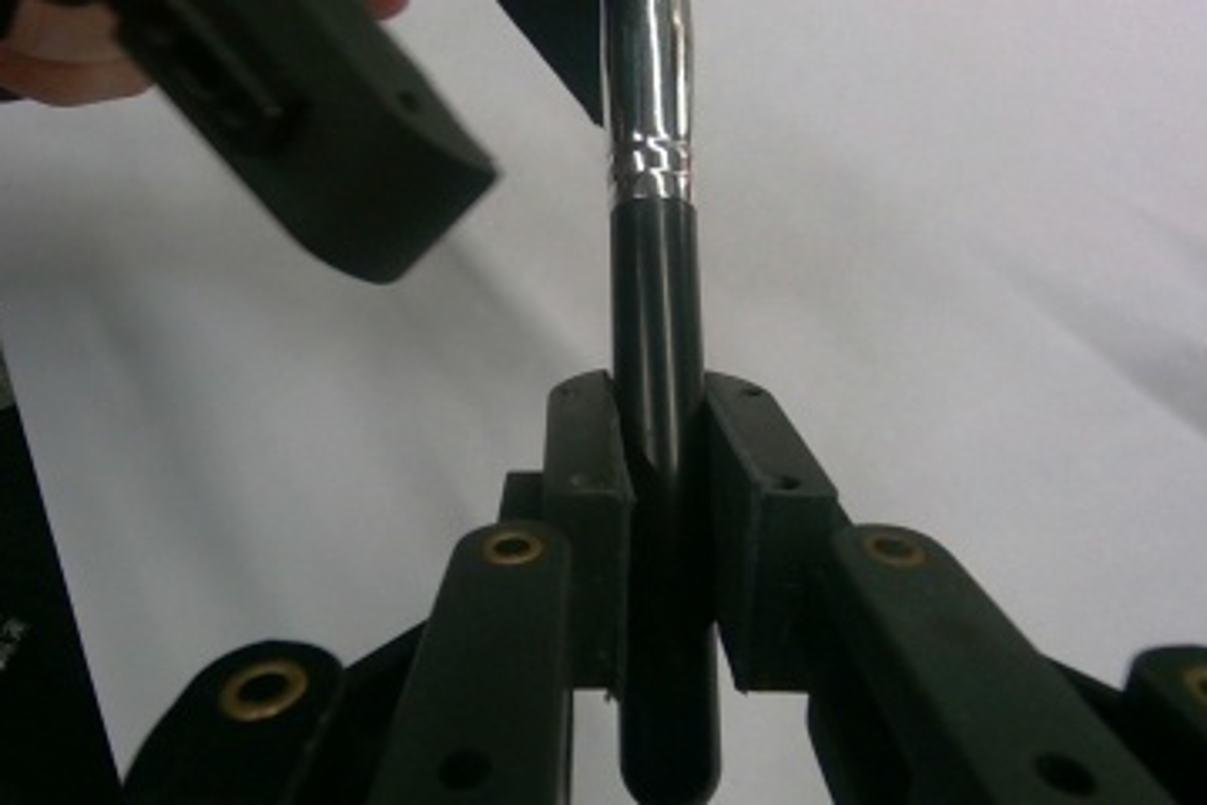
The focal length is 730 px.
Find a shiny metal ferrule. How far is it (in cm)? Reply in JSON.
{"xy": [631, 35], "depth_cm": 9.0}
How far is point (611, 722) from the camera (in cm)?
16.1
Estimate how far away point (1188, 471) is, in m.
0.197
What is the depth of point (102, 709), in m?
0.159
